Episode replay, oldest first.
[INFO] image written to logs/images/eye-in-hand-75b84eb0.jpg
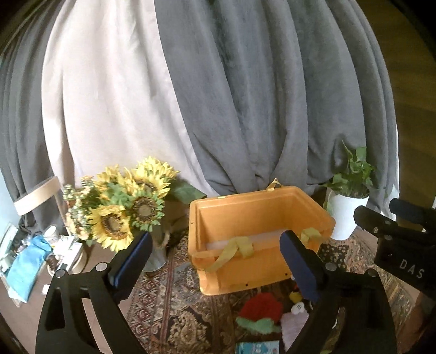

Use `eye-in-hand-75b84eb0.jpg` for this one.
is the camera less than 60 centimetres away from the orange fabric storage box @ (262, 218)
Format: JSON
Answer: {"estimate": true}
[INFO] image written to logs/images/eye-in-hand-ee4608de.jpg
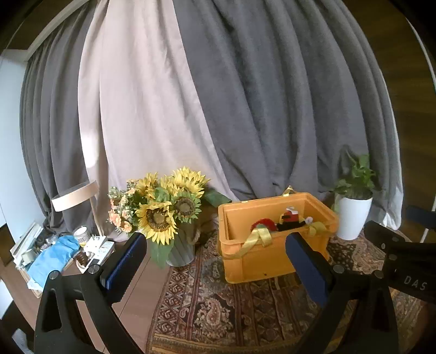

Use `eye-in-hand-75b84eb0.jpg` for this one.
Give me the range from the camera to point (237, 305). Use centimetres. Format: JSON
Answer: {"estimate_cm": 26.8}
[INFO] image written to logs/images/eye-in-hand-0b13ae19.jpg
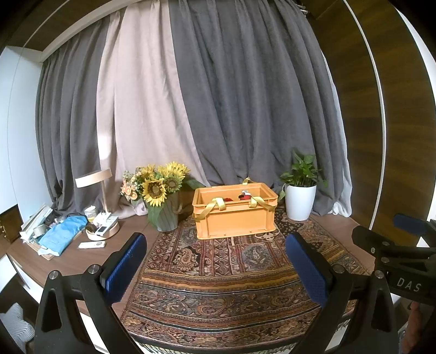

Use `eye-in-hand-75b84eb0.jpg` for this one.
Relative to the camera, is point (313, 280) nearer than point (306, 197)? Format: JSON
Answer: {"estimate": true}
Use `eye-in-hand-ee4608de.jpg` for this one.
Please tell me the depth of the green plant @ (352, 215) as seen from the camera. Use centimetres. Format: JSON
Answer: {"estimate_cm": 37.5}
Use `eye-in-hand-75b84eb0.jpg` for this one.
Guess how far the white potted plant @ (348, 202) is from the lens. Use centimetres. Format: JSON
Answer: {"estimate_cm": 33.0}
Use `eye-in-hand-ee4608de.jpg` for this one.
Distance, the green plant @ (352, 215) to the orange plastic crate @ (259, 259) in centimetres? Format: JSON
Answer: {"estimate_cm": 32.1}
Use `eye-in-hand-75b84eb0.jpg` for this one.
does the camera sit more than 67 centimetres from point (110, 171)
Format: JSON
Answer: {"estimate": false}
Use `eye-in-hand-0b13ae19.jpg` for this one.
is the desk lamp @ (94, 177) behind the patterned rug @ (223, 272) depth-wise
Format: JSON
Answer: {"estimate": true}
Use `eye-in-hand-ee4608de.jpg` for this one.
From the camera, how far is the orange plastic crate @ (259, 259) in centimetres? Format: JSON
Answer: {"estimate_cm": 34.4}
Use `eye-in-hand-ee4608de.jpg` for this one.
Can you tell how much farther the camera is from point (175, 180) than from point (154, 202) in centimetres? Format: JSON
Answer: {"estimate_cm": 11.3}
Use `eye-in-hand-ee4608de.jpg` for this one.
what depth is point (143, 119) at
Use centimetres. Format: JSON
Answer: {"estimate_cm": 47.4}
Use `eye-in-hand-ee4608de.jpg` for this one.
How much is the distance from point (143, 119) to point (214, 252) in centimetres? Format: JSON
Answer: {"estimate_cm": 47.5}
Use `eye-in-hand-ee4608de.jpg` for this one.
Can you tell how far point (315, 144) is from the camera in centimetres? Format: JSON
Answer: {"estimate_cm": 45.2}
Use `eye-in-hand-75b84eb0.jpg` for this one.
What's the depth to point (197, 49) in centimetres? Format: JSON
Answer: {"estimate_cm": 31.2}
